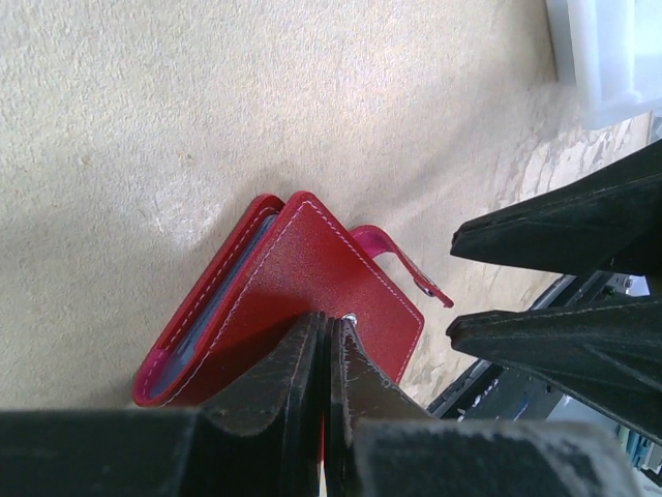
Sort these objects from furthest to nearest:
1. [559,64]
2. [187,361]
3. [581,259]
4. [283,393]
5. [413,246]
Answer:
[559,64]
[413,246]
[581,259]
[187,361]
[283,393]

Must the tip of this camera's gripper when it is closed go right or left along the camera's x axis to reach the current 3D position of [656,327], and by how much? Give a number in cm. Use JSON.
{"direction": "right", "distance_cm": 8.2}

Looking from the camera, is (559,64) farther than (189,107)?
Yes

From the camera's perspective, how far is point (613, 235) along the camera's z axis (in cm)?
14.4

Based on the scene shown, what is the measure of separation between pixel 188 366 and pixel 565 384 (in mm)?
115

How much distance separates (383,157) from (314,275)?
62 millimetres

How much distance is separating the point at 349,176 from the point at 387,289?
0.155 ft

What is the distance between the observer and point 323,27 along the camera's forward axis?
0.14 meters

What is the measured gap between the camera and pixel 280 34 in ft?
0.44

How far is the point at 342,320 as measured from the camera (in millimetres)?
137

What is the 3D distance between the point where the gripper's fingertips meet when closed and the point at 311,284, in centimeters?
1.5

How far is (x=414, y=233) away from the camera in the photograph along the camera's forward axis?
0.685 feet

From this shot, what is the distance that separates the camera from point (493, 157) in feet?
0.79

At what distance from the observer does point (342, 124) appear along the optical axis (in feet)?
0.53

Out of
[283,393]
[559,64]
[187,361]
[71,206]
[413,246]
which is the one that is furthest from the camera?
[559,64]

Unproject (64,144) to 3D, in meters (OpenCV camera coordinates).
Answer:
(-0.062, -0.024, 0.105)

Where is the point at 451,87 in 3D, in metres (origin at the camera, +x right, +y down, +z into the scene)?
(0.055, -0.073, 0.199)

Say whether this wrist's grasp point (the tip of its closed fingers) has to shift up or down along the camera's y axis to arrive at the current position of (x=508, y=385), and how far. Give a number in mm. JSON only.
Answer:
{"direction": "down", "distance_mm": 84}

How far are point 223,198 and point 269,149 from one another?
0.85 inches

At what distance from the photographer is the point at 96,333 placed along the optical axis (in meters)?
0.12

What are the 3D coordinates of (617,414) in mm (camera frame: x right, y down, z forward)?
(90, 52, 134)

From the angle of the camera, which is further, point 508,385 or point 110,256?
point 508,385

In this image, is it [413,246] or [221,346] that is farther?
[413,246]

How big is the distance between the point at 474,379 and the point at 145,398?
0.811 ft

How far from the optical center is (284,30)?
0.14 meters

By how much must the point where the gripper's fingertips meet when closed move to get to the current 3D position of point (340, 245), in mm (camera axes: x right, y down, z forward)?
(5, -26, 6)

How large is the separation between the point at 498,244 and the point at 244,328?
0.09 m
